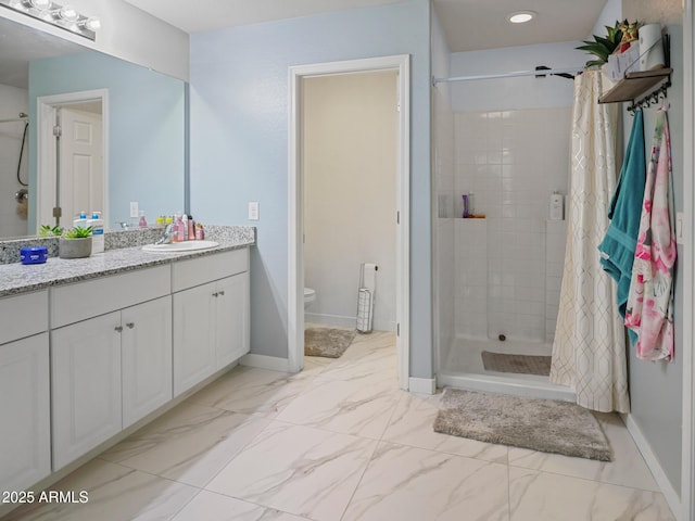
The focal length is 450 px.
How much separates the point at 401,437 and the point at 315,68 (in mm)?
2295

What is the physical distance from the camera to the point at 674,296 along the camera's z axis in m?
1.70

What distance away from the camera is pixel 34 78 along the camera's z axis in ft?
7.54

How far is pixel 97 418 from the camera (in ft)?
6.23

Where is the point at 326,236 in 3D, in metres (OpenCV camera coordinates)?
(-0.21, -0.24, 4.40)

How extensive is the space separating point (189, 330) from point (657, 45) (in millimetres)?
2547

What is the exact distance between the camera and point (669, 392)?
1.79 metres

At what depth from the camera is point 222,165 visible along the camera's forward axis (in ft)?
10.5

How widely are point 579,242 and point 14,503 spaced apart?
2847 millimetres

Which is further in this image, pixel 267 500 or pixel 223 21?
pixel 223 21

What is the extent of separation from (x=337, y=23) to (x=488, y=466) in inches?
106

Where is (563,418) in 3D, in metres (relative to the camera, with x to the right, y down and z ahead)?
(1.16, 0.85, 2.41)

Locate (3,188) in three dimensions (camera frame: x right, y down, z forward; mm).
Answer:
(-1665, -350, 2160)

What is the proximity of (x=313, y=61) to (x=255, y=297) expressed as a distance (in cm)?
166

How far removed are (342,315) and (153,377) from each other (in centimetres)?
234

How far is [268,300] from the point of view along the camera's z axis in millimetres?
3168

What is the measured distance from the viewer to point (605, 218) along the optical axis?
96.0 inches

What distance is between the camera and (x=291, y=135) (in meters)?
3.00

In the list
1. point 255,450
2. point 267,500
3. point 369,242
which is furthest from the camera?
point 369,242

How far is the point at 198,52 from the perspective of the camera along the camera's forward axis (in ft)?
10.6

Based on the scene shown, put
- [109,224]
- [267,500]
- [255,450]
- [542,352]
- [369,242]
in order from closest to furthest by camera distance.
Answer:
[267,500], [255,450], [109,224], [542,352], [369,242]

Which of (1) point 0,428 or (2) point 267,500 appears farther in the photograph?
(2) point 267,500

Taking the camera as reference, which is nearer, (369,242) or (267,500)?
(267,500)
